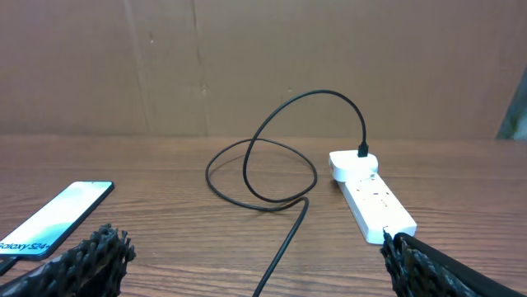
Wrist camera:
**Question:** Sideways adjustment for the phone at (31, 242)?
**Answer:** 290mm left

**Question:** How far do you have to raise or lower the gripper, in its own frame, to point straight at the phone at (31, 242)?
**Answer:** 177mm down

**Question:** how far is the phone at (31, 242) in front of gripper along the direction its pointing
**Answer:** About 180mm

